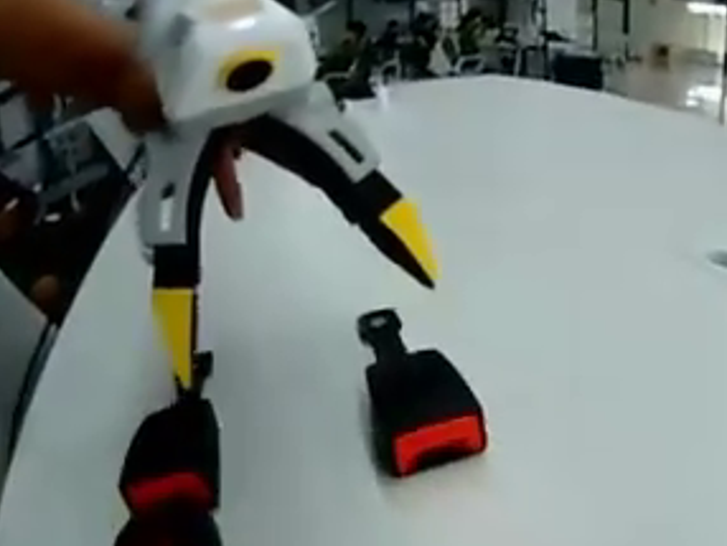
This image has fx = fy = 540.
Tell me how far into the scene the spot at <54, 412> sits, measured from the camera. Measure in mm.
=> 363
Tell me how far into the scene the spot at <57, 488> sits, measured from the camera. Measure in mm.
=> 286
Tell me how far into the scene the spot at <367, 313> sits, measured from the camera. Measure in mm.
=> 385
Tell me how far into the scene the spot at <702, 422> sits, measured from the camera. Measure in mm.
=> 238
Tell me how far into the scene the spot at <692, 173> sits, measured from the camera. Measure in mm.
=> 635
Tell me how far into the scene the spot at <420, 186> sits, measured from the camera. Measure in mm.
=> 653
